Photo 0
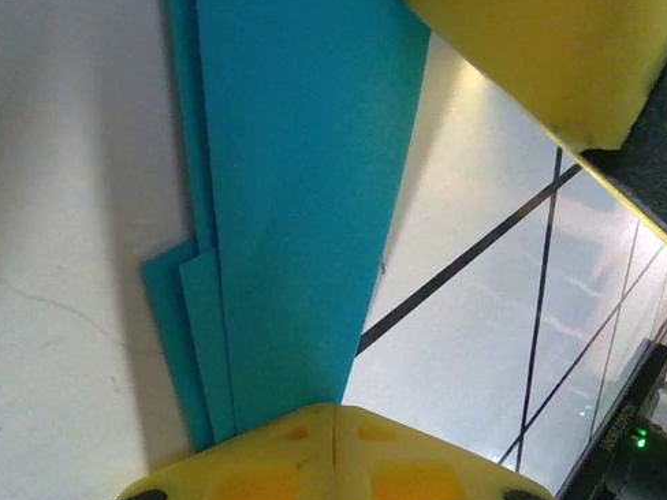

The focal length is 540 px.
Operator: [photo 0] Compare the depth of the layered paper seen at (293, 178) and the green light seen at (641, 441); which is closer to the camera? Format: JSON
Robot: {"estimate": "layered paper"}
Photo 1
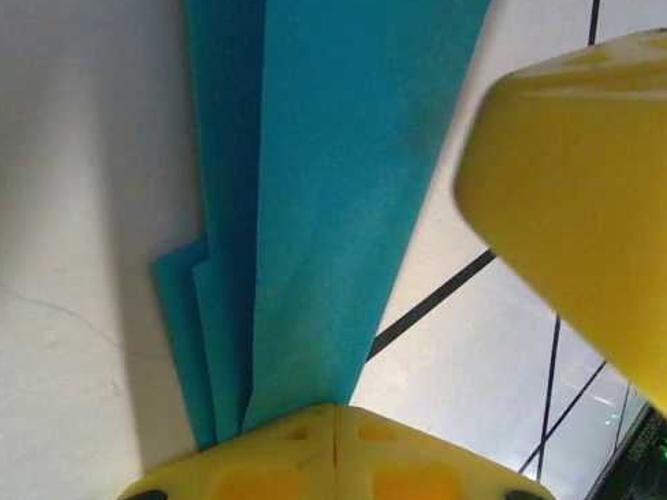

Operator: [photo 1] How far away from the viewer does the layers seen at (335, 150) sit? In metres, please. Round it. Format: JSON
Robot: {"estimate_m": 0.08}
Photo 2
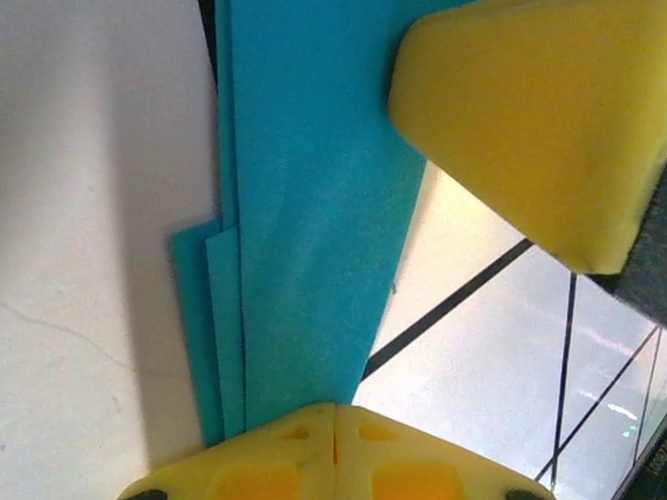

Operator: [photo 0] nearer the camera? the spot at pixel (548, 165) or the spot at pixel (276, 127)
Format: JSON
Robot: {"estimate": "spot at pixel (276, 127)"}
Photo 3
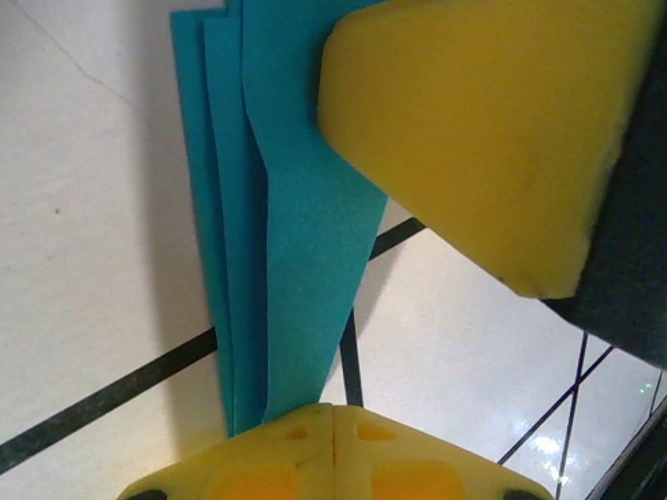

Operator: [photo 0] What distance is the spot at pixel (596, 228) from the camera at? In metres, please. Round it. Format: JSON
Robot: {"estimate_m": 0.19}
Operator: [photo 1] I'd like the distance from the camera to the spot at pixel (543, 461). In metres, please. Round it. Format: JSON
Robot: {"estimate_m": 0.21}
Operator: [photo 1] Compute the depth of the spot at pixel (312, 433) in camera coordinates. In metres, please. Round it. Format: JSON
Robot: {"estimate_m": 0.08}
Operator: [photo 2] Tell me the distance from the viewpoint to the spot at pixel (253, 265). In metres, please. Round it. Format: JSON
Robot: {"estimate_m": 0.07}
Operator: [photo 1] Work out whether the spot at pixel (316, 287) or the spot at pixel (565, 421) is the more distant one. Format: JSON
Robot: {"estimate": "spot at pixel (565, 421)"}
